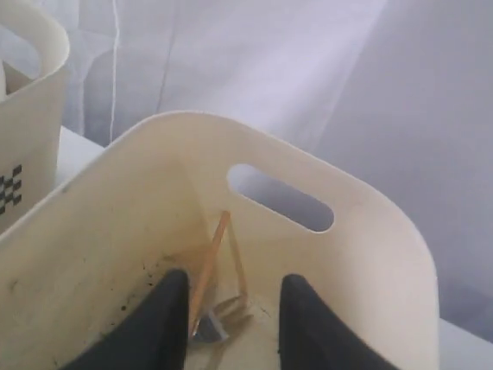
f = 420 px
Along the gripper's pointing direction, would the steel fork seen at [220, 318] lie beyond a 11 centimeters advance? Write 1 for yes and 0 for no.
1
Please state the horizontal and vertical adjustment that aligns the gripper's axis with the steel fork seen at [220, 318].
Left: 1.2 centimeters / down: 13.9 centimeters
